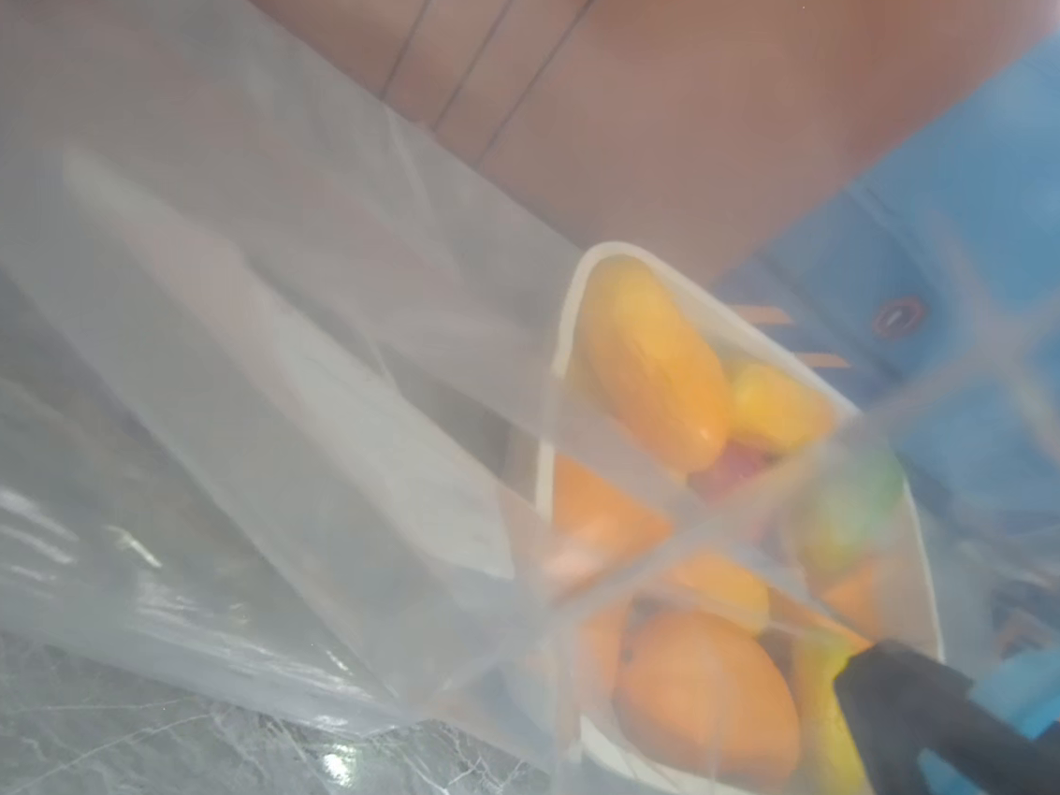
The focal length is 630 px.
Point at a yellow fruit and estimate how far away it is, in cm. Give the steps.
Pixel: (657, 366)
Edge pixels: (587, 280), (718, 454)
Size in pixels = √((718 − 587)² + (454 − 280)²) = 218 px
Physical size ≈ 11.2 cm
Depth = focal length × physical size / size in pixels = 630 × 11.2 / 218 = 32.4 cm
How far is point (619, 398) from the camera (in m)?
0.328
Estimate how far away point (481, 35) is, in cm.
37.8
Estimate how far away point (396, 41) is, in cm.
38.7
